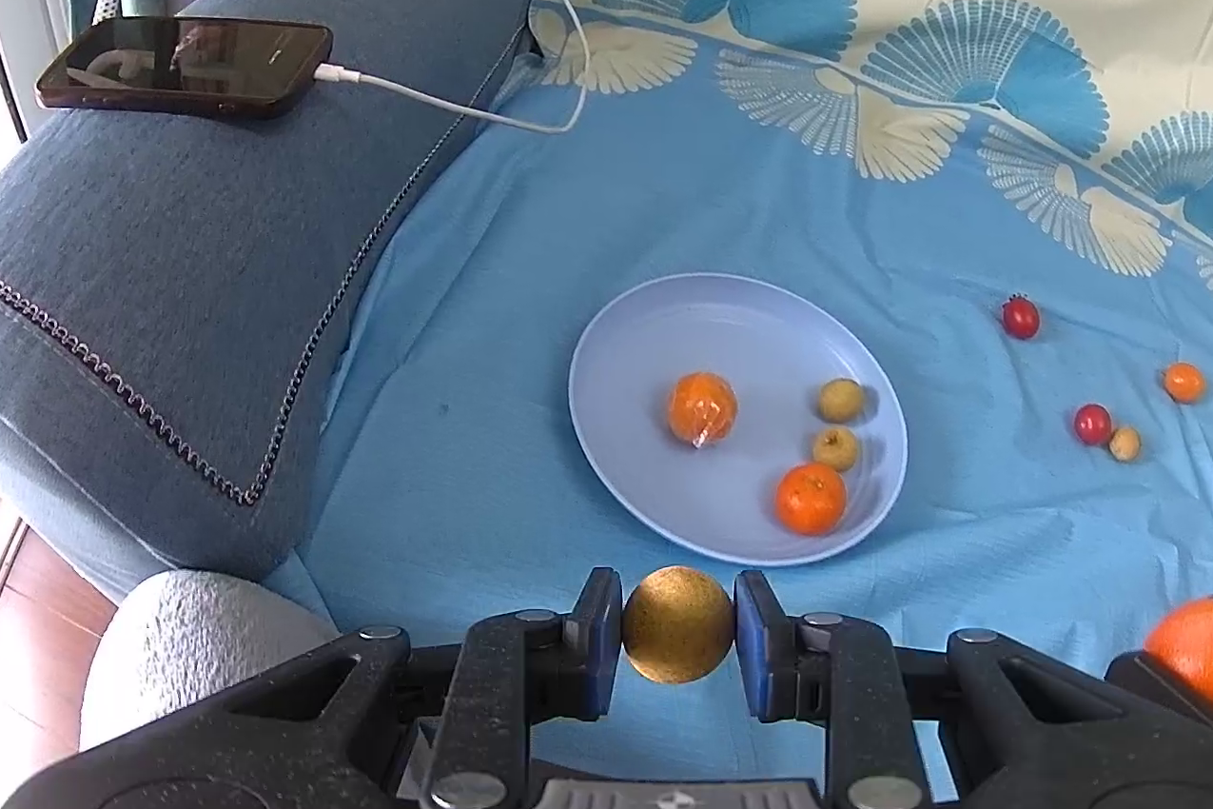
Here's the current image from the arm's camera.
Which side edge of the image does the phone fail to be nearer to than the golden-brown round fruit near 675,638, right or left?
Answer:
right
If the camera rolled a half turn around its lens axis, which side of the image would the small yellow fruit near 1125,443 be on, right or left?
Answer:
left
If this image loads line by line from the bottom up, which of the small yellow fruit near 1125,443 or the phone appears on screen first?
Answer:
the small yellow fruit
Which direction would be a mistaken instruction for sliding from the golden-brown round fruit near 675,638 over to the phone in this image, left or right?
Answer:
right
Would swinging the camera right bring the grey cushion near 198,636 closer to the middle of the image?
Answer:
no
